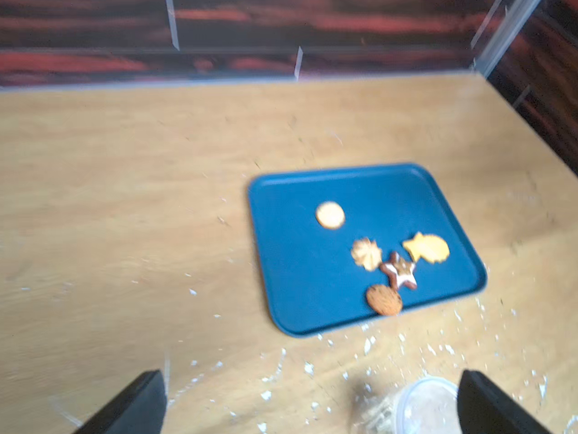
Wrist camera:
Left or right of the gripper: the brown star at (396, 268)? Answer: right
Does the TCP fall short of the brown star at (396, 268) after 100mm along its heading? Answer: yes
How far off are the gripper fingertips from the blue tray at (390, 198)? (Unit: mm) No need to be exact. Answer: 411mm
